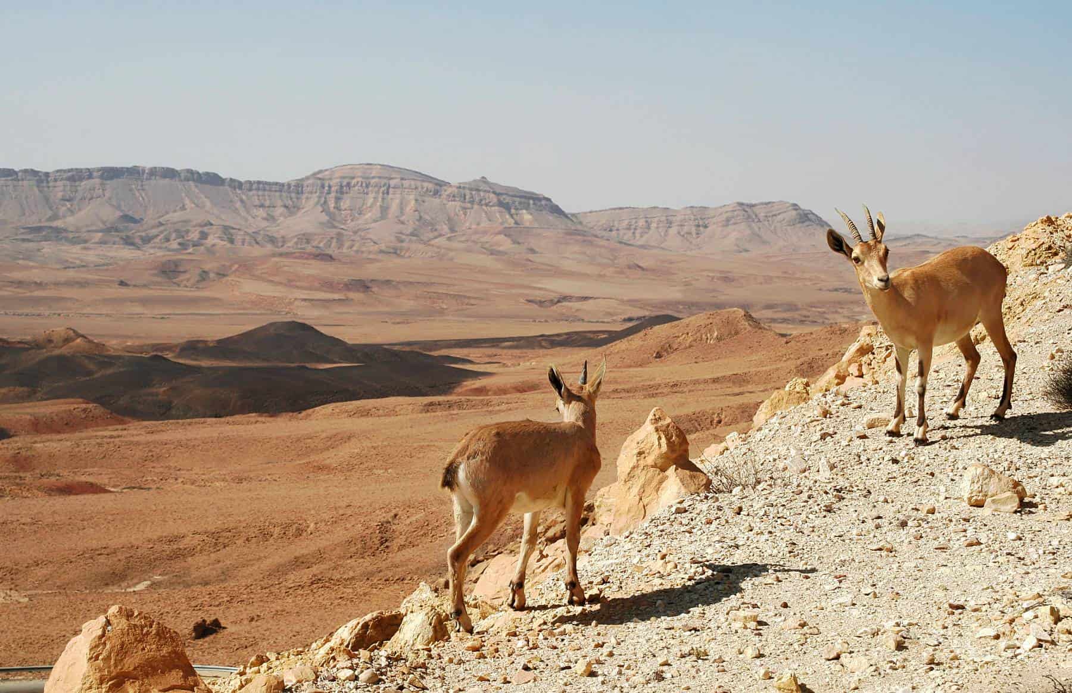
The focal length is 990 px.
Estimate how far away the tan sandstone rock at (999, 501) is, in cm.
857.8
